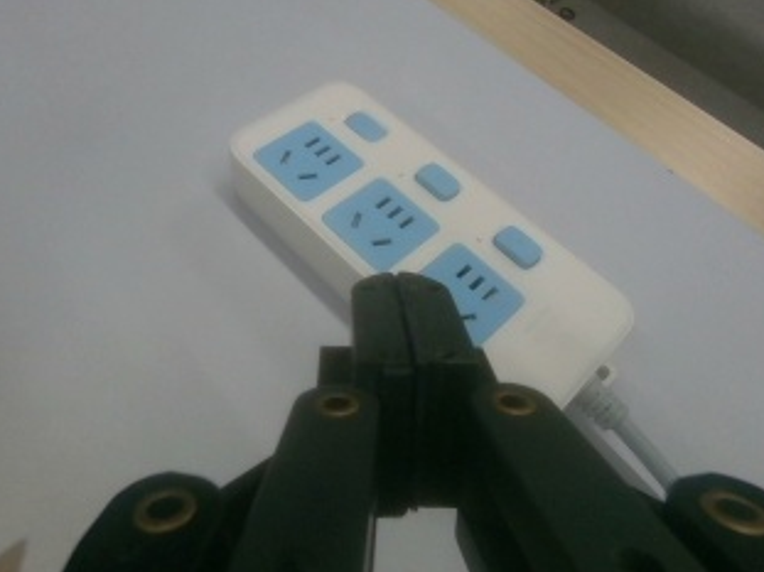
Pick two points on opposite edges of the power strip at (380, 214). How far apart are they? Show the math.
Real span: about 16.6 cm
Edge pixels: (258, 121), (591, 377)
Span in pixels = sqrt((591 - 258)^2 + (377 - 121)^2) = 420 px
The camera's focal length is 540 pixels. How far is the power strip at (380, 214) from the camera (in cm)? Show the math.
Distance = focal length * real span / span in pixels = 540 * 16.6 / 420 = 21.3 cm
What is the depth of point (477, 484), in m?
0.07
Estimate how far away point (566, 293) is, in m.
0.20
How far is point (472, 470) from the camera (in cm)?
7.4
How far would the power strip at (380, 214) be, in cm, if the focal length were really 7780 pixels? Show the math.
Distance = focal length * real span / span in pixels = 7780 * 16.6 / 420 = 307.5 cm
